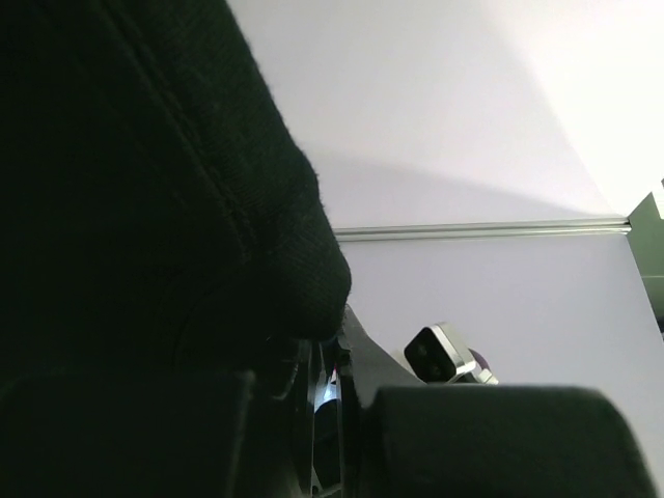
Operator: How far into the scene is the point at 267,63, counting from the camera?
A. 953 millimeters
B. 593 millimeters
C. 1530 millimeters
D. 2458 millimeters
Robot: B
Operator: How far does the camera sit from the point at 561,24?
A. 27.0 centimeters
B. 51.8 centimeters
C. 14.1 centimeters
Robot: B
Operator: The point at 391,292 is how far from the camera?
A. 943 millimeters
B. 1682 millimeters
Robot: A
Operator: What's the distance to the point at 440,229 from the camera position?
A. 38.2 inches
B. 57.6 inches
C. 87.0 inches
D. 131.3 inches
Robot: A
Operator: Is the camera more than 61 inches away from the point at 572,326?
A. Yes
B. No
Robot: B
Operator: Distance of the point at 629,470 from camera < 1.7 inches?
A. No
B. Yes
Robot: B
